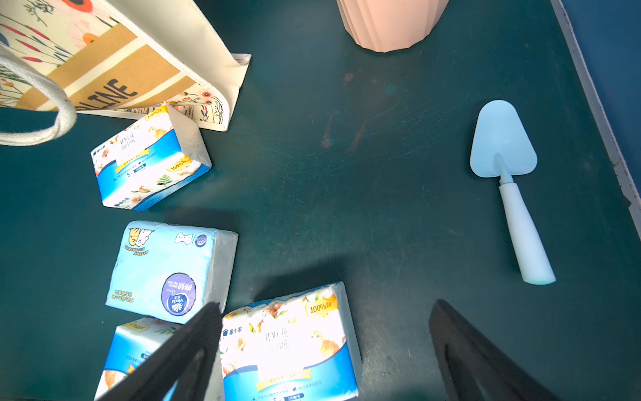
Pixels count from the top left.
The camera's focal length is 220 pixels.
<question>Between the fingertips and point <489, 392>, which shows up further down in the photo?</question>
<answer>point <489, 392></answer>
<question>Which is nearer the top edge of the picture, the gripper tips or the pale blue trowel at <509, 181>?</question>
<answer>the pale blue trowel at <509, 181></answer>
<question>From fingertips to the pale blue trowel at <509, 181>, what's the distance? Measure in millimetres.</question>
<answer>296</answer>
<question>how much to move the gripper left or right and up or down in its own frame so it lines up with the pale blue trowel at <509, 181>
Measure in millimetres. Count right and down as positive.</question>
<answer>228, 25</answer>
